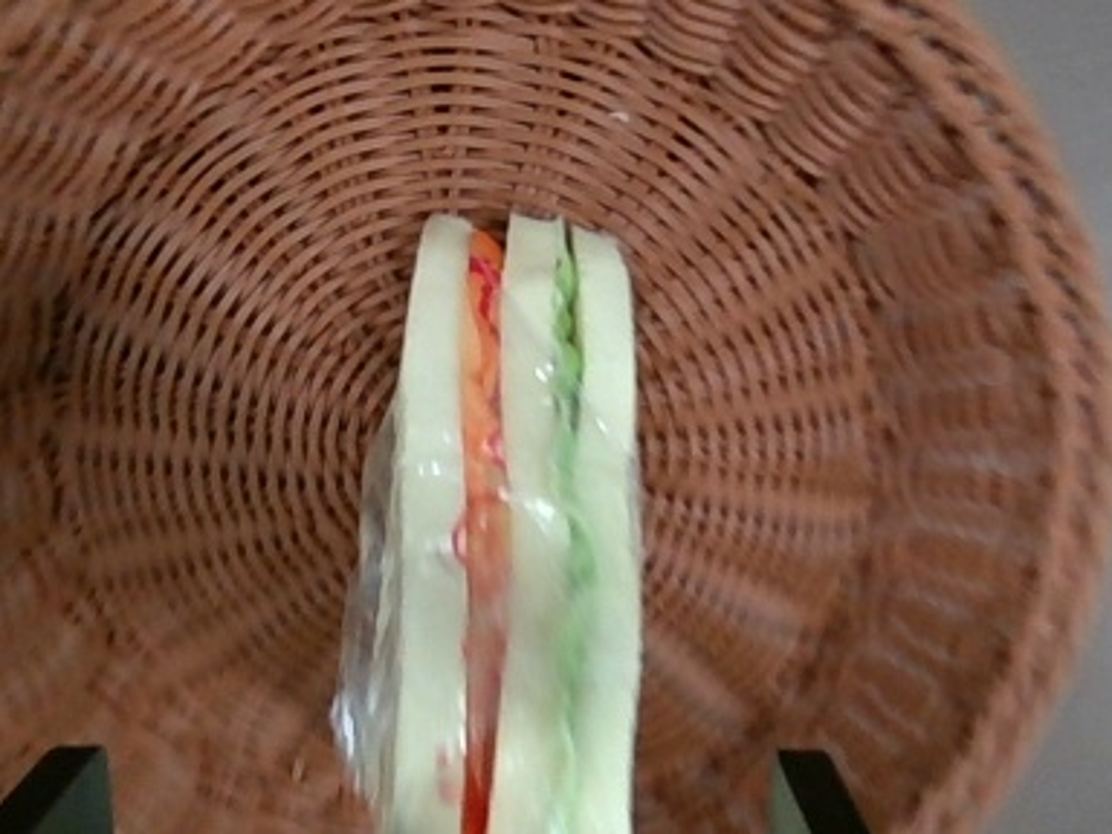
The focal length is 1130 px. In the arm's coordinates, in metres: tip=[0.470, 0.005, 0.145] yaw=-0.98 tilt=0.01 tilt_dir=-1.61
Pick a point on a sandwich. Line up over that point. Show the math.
Sandwich: at (508, 571)
Going straight down, the gripper lands at: (466, 624)
Gap right in the picture ~ 0.008 m
Gap up in the picture ~ 0.009 m
Picture right, in the arm's axes = (cos(yaw), sin(yaw)) = (cos(-0.98), sin(-0.98)) = (0.557, -0.830)
Picture up, in the arm's axes = (-sin(yaw), cos(yaw)) = (0.830, 0.557)
Move = gap right * picture right + gap up * picture up = 0.008 * (0.557, -0.830) + 0.009 * (0.830, 0.557) = (0.012, -0.002) m
New position = tip + move = (0.470, 0.005) + (0.012, -0.002) = (0.482, 0.003) m
Distance to move = sqrt(0.012**2 + (-0.002)**2) = 0.012 m
Lined up before the move (within 0.02 m)? 0.012 < 0.02, so yes
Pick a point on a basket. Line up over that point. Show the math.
Basket: at (91, 366)
Going straight down, the gripper lands at: (466, 624)
Gap right in the picture ~ -0.099 m
Gap up in the picture ~ 0.043 m
Picture right, in the arm's axes = (cos(yaw), sin(yaw)) = (cos(-0.98), sin(-0.98)) = (0.557, -0.830)
Picture up, in the arm's axes = (-sin(yaw), cos(yaw)) = (0.830, 0.557)
Move = gap right * picture right + gap up * picture up = -0.099 * (0.557, -0.830) + 0.043 * (0.830, 0.557) = (-0.019, 0.106) m
New position = tip + move = (0.470, 0.005) + (-0.019, 0.106) = (0.451, 0.111) m
Distance to move = sqrt((-0.019)**2 + 0.106**2) = 0.108 m
Lined up before the move (within 0.02 m)? 0.108 >= 0.02, so no
